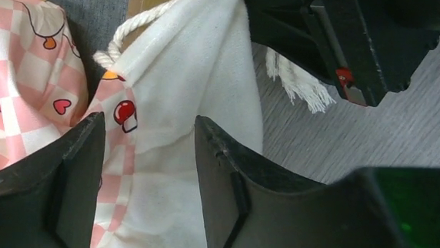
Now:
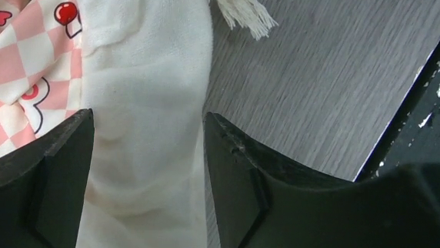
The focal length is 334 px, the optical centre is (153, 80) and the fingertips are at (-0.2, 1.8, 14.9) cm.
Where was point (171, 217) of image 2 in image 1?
out of view
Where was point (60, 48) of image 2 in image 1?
[115, 142]
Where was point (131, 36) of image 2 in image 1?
[184, 139]
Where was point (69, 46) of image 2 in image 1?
[124, 140]
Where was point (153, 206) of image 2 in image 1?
out of view
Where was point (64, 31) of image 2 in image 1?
[119, 127]
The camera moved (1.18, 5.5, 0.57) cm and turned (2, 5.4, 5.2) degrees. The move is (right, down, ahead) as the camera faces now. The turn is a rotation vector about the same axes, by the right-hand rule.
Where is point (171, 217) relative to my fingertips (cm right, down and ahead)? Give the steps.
Match in image 1: out of view, so can't triangulate
Estimated depth ≈ 16.3 cm
Right of the camera = (x - centre x) × depth / focal length = (171 - 153) × 16.3 / 334 = 0.9 cm
Down from the camera = (y - centre y) × depth / focal length = (217 - 80) × 16.3 / 334 = 6.7 cm
From the fingertips = (right, down, depth) - fingertips = (0.9, 6.7, 16.3) - (-0.2, 1.8, 14.9) = (1.1, 4.9, 1.4) cm
Would the fingertips close on that exact spot? no
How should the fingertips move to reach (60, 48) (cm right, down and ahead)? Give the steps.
Match in image 1: (115, 142)
Lens distortion: small
Without the rotation = (115, 142) rotated by (-2, -5.4, -5.2) degrees = (89, 160)
Shift in y = 160 - 48 = 112 px
Pixels from centre = 160 - 80 = 80 px
Depth = (focal length × move down - pixels from centre × move ahead) / shift = (334 × 5.5 - 80 × 0.57) / 112 = (1837 - 45.6) / 112 = 1791.4 / 112 = 16.0 cm
Right of the camera = (x - centre x) × depth / focal length = (60 - 153) × 16.0 / 334 = -4.5 cm
Down from the camera = (y - centre y) × depth / focal length = (48 - 80) × 16.0 / 334 = -1.5 cm
From the fingertips = (right, down, depth) - fingertips = (-4.5, -1.5, 16.0) - (-0.2, 1.8, 14.9) = (-4.3, -3.3, 1.1) cm
Would the fingertips close on that exact spot? no
